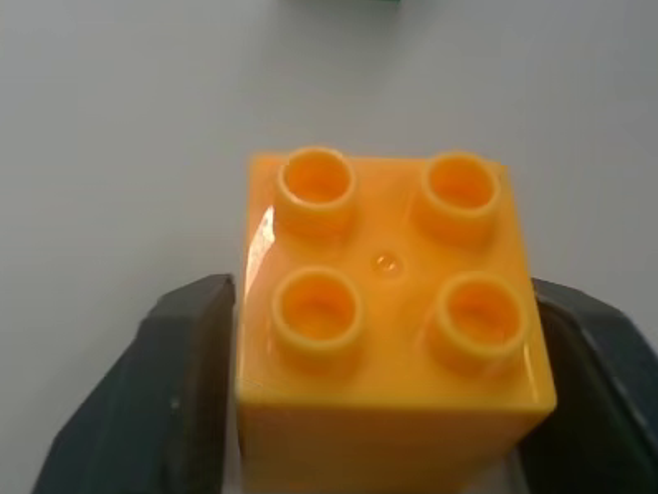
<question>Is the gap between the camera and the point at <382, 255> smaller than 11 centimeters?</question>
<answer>Yep.</answer>
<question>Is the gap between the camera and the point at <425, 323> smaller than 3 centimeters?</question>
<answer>Nope.</answer>
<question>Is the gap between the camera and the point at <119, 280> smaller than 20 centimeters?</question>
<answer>Yep.</answer>
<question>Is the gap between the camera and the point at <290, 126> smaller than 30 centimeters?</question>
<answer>Yep.</answer>
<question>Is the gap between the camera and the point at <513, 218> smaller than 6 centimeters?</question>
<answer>Nope.</answer>
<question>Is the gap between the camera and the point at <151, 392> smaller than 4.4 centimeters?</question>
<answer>Nope.</answer>
